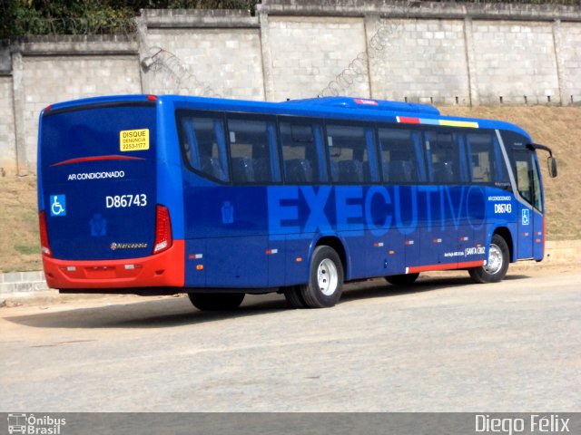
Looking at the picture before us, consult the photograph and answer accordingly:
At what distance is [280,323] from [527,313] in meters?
3.42

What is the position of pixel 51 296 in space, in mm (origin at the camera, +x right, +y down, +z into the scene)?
(-4770, 1584, 22500)

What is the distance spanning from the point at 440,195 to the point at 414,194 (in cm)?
95

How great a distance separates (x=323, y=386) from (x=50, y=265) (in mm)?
7867

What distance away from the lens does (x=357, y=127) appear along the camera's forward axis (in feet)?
64.3

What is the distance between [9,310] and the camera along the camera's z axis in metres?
20.9

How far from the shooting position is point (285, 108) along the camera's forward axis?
717 inches

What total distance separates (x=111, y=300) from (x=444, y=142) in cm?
734

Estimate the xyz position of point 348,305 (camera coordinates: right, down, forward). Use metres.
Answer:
(0.97, 1.49, 18.94)

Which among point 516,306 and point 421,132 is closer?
point 516,306

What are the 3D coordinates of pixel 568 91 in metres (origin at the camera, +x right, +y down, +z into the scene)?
(9.92, -4.51, 40.22)

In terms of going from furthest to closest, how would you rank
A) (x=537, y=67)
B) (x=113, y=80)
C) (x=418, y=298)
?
(x=537, y=67) → (x=113, y=80) → (x=418, y=298)

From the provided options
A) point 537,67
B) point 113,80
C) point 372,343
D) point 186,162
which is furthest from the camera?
point 537,67

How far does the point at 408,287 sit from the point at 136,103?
30.5ft

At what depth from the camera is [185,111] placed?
16.2 m

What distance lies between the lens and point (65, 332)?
1614cm

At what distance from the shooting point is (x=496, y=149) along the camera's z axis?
77.4 ft

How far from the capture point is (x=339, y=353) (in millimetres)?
12109

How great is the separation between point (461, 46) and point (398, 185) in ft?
61.0

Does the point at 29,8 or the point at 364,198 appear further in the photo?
the point at 29,8

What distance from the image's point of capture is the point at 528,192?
24656mm

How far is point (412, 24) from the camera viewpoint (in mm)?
37062
